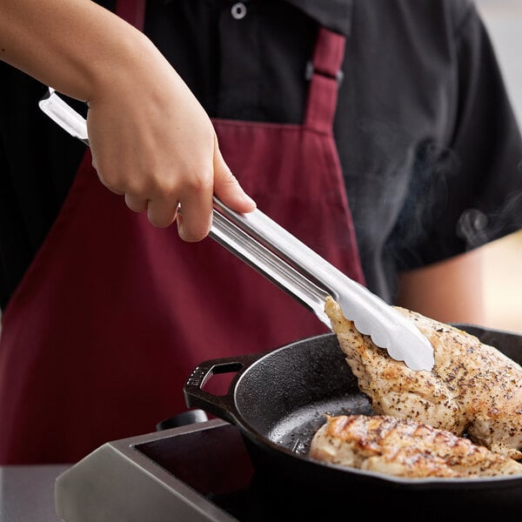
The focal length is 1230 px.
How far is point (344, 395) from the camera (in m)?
0.867
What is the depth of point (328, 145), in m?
1.031
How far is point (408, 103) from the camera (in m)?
1.106
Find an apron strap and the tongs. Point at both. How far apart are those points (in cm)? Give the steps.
Apron strap: at (324, 80), depth ≈ 103.0 cm
Tongs: at (293, 265), depth ≈ 77.1 cm
Difference in the image plane ≈ 15.7 cm
Depth difference = 103.0 - 77.1 = 25.9 cm
Total distance = √(difference in the image plane² + depth difference²) = √(15.7² + 25.9²) = 30.3 cm
